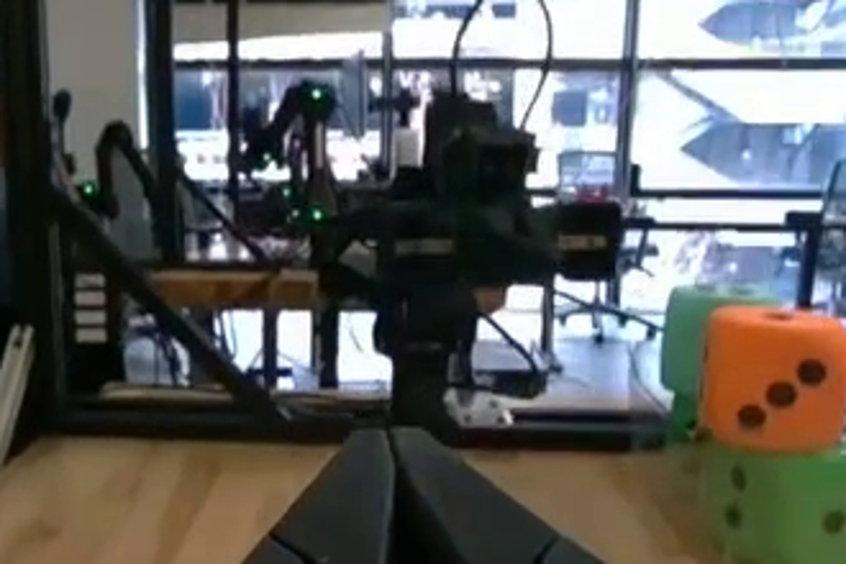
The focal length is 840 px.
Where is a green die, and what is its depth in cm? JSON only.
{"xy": [793, 503], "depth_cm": 52.3}
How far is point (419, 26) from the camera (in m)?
4.532
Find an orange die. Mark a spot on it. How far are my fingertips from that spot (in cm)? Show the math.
Where the fingertips would meet: at (402, 480), depth ≈ 10.9 cm
Orange die: at (775, 403), depth ≈ 51.8 cm
Forward = object depth - fingertip depth = 51.8 - 10.9 = 40.9 cm
Right of the fingertips ≈ 27.3 cm
Down from the fingertips ≈ 2.3 cm
Distance = √(forward² + right² + down²) = √(40.9² + 27.3² + 2.3²) = 49.2 cm
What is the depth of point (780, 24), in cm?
436.2
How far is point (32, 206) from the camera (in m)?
0.747
